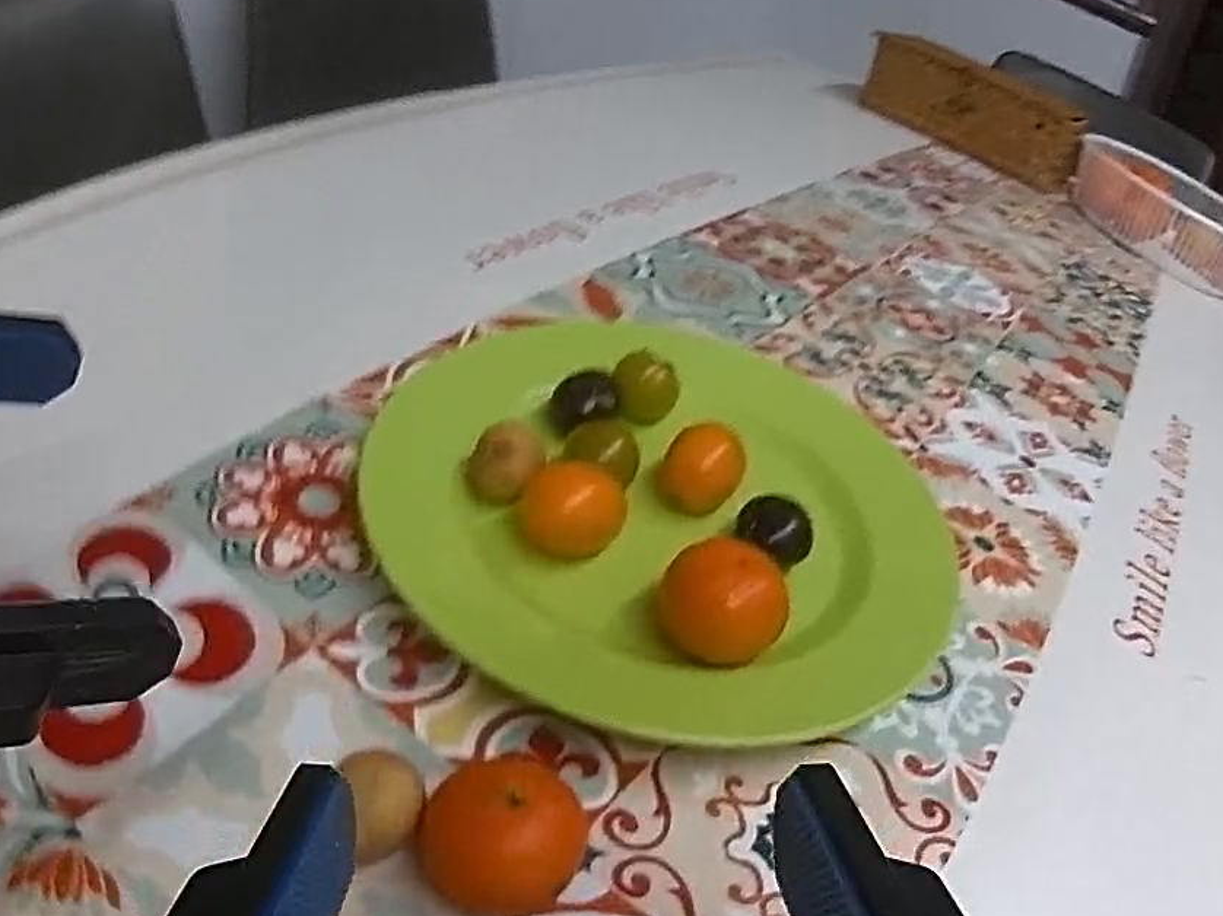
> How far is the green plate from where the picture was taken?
Approximately 27.3 centimeters.
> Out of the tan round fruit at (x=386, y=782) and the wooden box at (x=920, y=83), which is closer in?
the tan round fruit
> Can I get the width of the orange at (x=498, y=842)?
About 3.9 centimeters across.
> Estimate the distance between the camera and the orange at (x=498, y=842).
20.5 centimeters from the camera.
